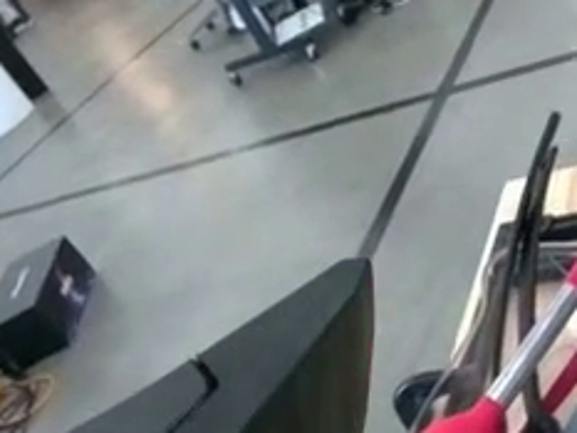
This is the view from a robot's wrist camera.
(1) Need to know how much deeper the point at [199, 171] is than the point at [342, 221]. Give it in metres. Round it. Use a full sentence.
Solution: Subtracting the depth of the point at [342, 221] from that of the point at [199, 171] gives 1.1 m.
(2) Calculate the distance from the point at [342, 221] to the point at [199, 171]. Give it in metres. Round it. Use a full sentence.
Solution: The point at [342, 221] and the point at [199, 171] are 1.3 m apart.
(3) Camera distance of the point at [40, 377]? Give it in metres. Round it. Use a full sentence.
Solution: The z-distance from the camera to the point at [40, 377] is 3.2 m.
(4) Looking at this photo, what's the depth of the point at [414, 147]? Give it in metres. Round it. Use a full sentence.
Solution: Seen from the camera, the point at [414, 147] lies at a depth of 3.1 m.
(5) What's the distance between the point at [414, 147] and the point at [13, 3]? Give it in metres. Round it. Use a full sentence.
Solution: The actual distance between the point at [414, 147] and the point at [13, 3] is close to 4.6 m.
